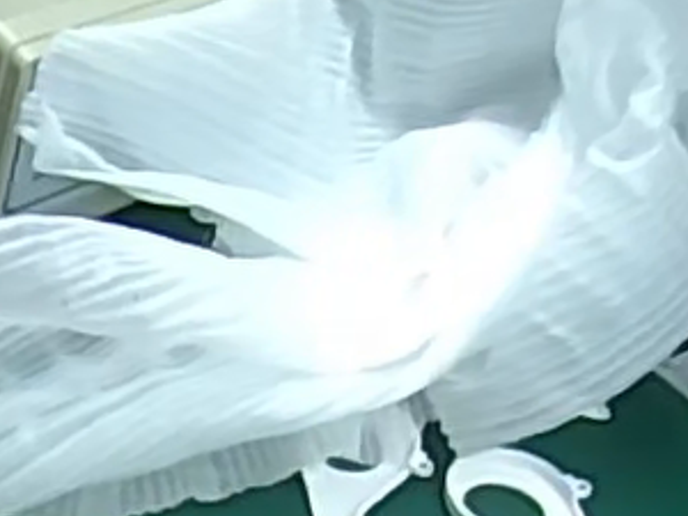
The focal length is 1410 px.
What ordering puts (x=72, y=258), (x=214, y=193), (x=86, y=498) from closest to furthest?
(x=72, y=258), (x=86, y=498), (x=214, y=193)

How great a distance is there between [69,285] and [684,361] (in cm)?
28.8

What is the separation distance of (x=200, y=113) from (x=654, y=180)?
0.152 m

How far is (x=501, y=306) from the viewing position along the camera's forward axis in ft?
1.544

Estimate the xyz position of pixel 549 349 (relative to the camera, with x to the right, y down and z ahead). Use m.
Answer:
(0.065, 0.030, 0.470)

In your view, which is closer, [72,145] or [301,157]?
[72,145]

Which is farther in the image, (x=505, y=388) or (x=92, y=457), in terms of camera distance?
(x=505, y=388)

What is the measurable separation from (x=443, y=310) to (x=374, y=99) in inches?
4.73

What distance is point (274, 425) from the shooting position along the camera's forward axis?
1.390 ft

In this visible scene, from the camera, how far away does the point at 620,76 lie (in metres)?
0.476

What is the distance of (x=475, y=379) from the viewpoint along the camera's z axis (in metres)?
0.484

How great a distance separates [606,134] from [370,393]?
11.8cm

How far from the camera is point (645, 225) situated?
46.8 cm

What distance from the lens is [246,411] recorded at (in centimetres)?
42.3

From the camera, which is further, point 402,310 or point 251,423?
point 402,310

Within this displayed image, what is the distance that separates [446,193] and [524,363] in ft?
0.217

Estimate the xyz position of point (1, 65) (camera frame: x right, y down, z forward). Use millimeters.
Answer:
(-115, -65, 466)

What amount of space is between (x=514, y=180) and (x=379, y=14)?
9.2 cm

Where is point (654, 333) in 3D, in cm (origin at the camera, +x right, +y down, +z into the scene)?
(10.0, 2.5, 48.3)

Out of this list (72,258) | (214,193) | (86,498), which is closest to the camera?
(72,258)

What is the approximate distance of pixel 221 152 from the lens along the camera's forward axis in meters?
0.504

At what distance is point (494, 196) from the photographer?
488 millimetres

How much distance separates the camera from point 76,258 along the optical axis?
39.2cm
